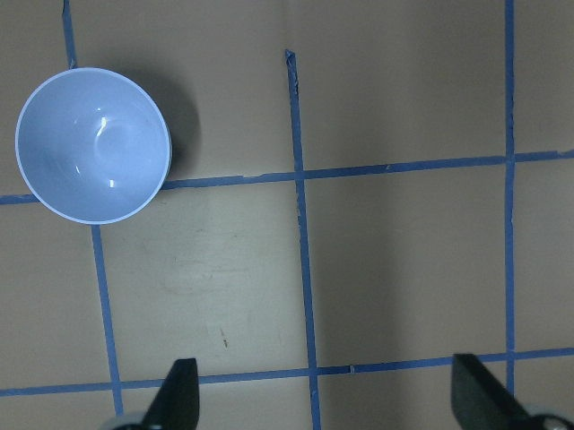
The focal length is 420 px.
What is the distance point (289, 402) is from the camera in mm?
513

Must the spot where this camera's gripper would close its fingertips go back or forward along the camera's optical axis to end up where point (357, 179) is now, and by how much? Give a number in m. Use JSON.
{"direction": "forward", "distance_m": 0.317}

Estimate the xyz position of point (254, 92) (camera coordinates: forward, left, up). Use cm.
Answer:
(46.4, 3.9, 13.8)

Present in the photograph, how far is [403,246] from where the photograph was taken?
0.488 meters

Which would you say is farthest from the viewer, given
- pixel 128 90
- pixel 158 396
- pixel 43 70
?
pixel 43 70

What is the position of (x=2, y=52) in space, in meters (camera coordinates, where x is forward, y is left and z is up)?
(0.456, 0.317, 0.182)

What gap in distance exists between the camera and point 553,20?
451 millimetres

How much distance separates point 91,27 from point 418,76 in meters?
0.364

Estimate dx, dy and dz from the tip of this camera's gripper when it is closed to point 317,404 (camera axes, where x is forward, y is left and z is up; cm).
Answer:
(35.3, -2.2, -17.5)

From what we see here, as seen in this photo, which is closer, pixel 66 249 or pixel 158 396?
pixel 158 396

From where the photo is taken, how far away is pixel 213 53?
1.502 ft

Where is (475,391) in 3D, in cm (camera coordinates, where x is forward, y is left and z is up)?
(12.6, -5.6, -5.3)

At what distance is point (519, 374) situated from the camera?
50.8 cm

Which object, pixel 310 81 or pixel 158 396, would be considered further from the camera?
pixel 310 81

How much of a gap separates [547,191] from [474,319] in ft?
0.562

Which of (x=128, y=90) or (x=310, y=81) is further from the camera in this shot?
(x=310, y=81)

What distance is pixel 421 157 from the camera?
474 mm

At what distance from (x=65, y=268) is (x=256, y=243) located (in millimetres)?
228

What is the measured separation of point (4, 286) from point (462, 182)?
1.809 ft

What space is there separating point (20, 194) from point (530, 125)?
0.586m

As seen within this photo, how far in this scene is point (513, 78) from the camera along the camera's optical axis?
46.1 centimetres

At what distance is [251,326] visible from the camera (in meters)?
0.500

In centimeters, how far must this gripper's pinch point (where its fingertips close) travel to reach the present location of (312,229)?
32.8

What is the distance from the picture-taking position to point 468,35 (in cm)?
45.7

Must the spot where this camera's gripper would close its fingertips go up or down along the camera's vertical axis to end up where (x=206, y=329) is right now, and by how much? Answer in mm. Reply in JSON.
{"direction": "down", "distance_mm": 78}

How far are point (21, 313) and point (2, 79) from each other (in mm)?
272

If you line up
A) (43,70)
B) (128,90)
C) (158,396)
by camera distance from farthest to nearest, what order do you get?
(43,70) > (128,90) > (158,396)
